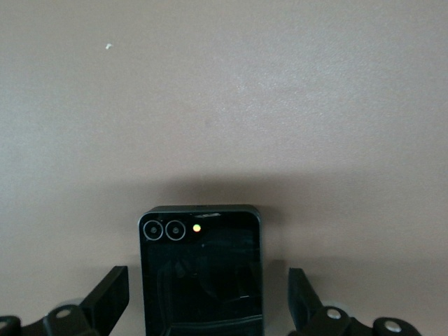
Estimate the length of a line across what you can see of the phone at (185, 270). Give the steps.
Real span: about 6.8 cm
Edge pixels: (142, 271), (261, 270)
Apparent span = sqrt((261 - 142)^2 + (271 - 270)^2) = 119 px
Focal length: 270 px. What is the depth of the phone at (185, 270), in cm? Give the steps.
Distance = focal length * real span / apparent span = 270 * 6.8 / 119 = 15.4 cm
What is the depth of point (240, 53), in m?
0.156
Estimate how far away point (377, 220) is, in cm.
15.5
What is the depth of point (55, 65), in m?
0.168
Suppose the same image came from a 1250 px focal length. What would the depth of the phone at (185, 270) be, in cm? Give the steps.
Distance = focal length * real span / apparent span = 1250 * 6.8 / 119 = 71.4 cm
